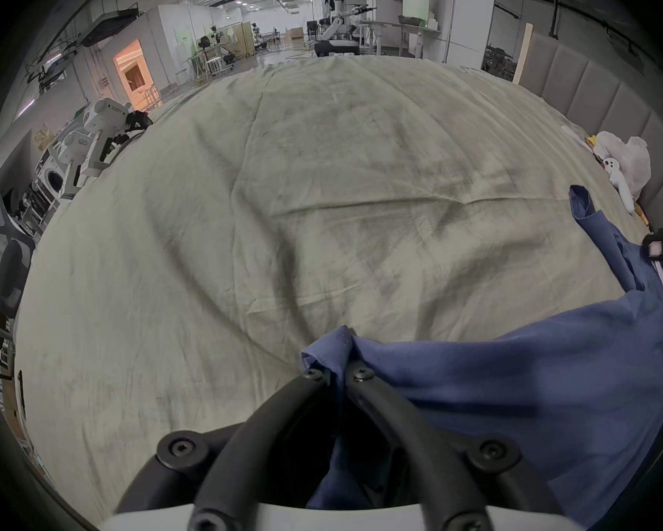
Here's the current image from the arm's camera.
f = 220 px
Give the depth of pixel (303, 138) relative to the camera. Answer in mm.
Maybe 183 millimetres.
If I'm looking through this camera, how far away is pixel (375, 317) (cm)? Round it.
Its depth is about 10 centimetres.
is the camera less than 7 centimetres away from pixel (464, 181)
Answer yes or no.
No
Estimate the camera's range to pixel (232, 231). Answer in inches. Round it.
That's 5 inches.
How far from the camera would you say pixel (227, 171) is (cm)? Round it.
The depth is 17 centimetres.
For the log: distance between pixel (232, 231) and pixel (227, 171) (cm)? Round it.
It's about 8 centimetres.
